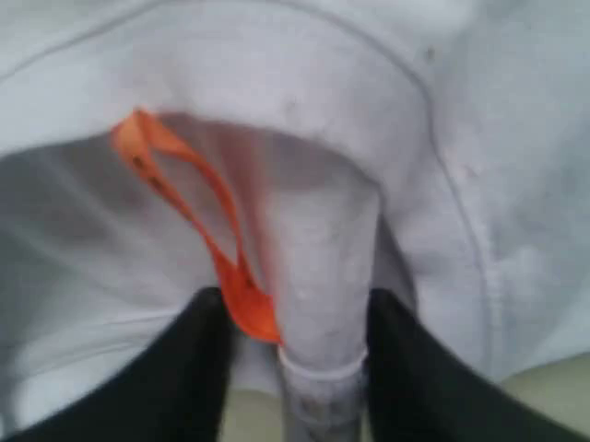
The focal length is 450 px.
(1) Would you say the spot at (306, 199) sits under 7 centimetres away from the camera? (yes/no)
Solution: no
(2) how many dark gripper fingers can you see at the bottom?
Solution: There are two dark fingers.
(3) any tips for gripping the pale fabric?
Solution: pinch a raised fold, lift gently
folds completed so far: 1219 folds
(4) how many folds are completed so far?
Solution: 1219 folds
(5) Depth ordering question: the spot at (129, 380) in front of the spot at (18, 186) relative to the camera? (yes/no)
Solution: yes
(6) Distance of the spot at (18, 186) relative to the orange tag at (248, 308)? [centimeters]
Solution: 5.6 centimetres
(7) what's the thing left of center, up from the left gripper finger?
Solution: an orange loop of ribbon or strap
